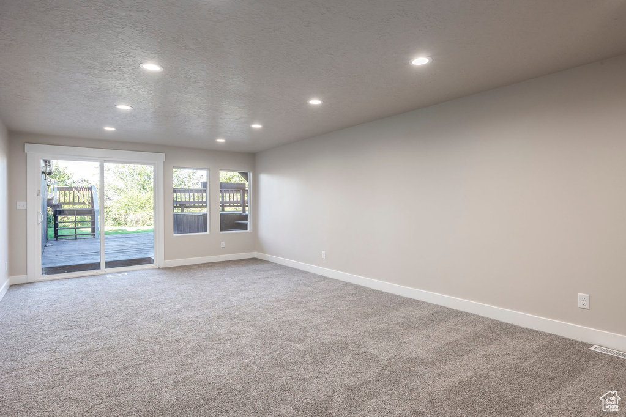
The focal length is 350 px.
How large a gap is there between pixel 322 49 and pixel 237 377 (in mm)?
2446

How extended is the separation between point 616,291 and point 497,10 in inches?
94.7

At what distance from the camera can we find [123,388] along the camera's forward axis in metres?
2.28

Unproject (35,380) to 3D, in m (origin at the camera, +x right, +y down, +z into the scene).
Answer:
(-1.90, 1.18, 2.40)

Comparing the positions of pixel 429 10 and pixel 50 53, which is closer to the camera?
pixel 429 10

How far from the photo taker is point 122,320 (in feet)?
12.0

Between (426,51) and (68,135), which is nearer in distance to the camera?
(426,51)

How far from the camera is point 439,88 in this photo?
11.6 feet

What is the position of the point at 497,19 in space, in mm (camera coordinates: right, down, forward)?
(1162, -1195, 2199)

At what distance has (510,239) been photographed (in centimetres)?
347

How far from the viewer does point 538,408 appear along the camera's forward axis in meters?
2.01

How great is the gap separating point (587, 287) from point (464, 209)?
1.29 m

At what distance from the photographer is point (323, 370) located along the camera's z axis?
250 cm

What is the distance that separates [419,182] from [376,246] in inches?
43.5

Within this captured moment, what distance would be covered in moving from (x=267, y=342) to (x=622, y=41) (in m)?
3.57

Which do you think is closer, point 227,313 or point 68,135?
point 227,313

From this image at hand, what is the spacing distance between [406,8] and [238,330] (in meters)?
2.94

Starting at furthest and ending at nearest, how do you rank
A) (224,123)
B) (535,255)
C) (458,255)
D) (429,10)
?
(224,123), (458,255), (535,255), (429,10)

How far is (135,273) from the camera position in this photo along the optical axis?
238 inches

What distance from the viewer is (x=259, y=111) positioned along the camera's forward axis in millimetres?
4292

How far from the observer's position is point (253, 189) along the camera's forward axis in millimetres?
7731

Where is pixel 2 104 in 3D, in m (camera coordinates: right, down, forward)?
(-3.45, -1.15, 3.88)

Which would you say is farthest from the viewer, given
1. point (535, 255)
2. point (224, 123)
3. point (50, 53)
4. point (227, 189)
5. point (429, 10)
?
point (227, 189)
